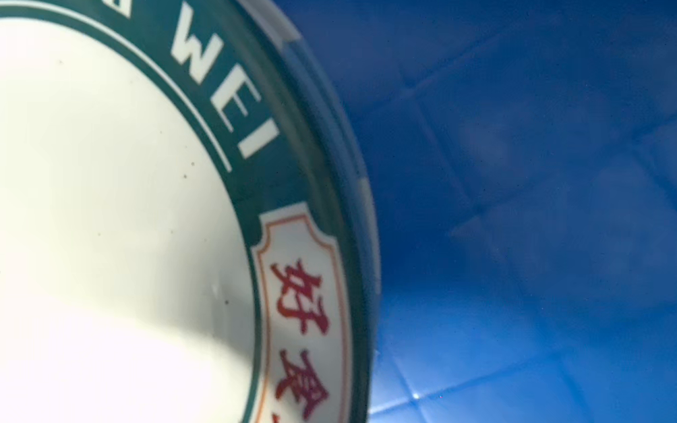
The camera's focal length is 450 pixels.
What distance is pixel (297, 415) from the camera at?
Depth: 4.0 inches.
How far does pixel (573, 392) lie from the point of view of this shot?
Roughly 5.3 inches.
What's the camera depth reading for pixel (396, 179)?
5.2 inches or so.
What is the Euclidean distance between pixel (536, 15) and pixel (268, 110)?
Straight line: 2.9 inches.
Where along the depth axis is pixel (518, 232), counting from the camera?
Depth: 5.2 inches.
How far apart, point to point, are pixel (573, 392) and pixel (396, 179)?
That's roughly 2.6 inches.
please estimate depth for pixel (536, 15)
Around 5.0 inches.
